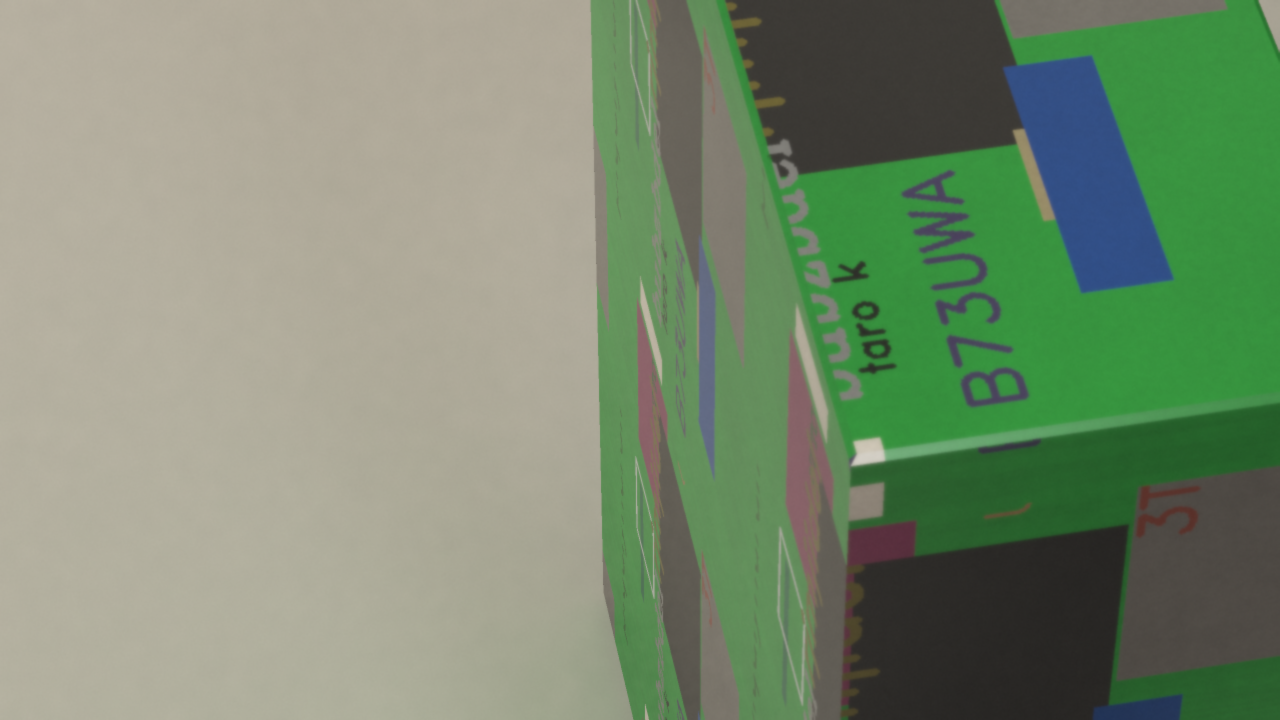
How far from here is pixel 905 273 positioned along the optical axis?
0.48 m

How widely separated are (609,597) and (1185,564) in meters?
0.24

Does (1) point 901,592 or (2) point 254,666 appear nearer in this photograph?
(1) point 901,592

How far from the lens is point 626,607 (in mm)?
686

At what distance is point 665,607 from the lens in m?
0.64

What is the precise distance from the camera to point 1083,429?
18.17 inches

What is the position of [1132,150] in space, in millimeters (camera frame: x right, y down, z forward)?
(53, -23, 488)

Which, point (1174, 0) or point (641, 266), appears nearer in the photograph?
point (1174, 0)

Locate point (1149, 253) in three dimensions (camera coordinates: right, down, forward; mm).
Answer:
(54, -11, 477)

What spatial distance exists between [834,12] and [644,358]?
12.4 cm

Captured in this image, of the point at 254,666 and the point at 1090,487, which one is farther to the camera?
the point at 254,666

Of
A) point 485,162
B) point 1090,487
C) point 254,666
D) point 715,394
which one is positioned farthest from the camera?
point 485,162

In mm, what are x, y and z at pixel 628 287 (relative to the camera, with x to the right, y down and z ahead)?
(-2, -10, 625)

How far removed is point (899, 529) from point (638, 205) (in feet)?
0.46

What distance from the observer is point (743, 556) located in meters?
0.55

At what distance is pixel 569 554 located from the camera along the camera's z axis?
72.3 centimetres

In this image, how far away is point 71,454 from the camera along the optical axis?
0.74 m

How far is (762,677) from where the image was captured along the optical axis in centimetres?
54.7

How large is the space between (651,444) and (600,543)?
10.1 centimetres

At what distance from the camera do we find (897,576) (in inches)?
18.63

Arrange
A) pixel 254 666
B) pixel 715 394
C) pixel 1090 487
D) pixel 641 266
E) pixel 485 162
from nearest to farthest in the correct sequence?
pixel 1090 487 < pixel 715 394 < pixel 641 266 < pixel 254 666 < pixel 485 162

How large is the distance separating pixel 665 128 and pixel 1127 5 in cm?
8.0

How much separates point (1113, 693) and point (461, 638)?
23.0cm
